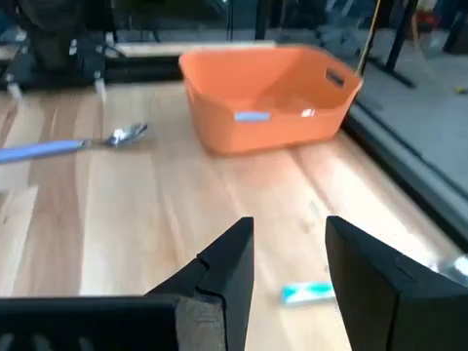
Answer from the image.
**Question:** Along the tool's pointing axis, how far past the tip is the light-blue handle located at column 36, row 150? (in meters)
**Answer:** 0.227 m.

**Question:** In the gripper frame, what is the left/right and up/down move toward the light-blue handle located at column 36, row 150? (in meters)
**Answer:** Left 0.253 m / down 0.036 m.

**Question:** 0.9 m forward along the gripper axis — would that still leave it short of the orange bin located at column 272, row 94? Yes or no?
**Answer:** No.

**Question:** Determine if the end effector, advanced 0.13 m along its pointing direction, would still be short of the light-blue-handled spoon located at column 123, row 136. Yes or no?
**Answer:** Yes.

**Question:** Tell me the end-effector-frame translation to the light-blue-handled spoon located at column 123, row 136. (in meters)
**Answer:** Left 0.170 m / down 0.029 m / forward 0.257 m.

